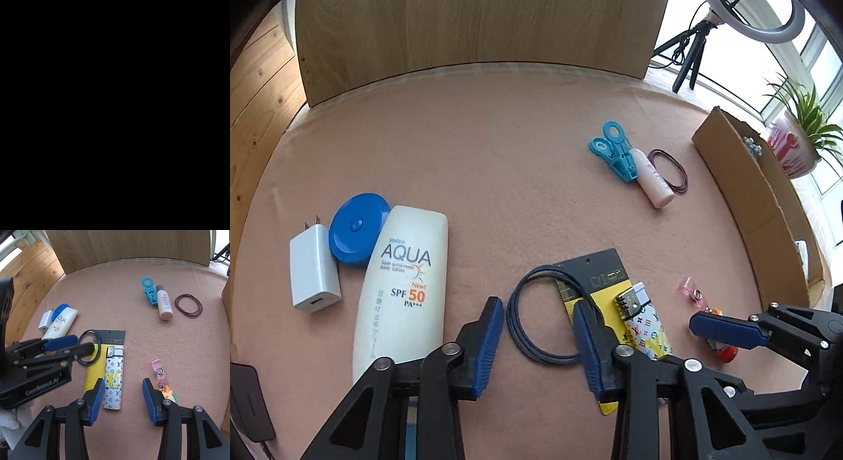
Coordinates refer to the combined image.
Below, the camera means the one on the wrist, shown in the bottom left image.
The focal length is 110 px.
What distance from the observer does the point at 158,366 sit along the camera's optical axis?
124mm

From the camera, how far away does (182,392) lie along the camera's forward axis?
10.4 cm

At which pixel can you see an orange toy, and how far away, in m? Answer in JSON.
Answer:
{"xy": [167, 394], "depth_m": 0.101}

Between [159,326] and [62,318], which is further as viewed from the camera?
[62,318]

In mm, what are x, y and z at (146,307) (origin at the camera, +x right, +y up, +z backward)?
(52, 63, -167)

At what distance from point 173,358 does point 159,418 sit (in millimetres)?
86

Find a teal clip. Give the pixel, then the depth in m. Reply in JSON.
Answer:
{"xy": [149, 292], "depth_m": 0.157}

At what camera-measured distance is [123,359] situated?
0.452 ft

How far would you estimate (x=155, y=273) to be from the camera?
20.1 cm

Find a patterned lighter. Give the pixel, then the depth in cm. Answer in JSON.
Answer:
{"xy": [113, 382], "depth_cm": 12.7}

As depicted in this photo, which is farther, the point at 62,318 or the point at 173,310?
the point at 62,318

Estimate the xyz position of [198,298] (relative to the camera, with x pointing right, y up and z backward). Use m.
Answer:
(0.149, 0.089, -0.144)

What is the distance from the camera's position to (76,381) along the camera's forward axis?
15.4cm

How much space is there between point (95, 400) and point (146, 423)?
0.08m

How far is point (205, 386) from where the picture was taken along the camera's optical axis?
9.5 centimetres

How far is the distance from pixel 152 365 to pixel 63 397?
0.15m

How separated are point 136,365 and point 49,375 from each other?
102 mm

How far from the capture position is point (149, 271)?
8.28 inches

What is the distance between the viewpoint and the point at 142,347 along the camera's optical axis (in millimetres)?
143

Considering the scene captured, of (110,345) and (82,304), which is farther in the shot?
(82,304)
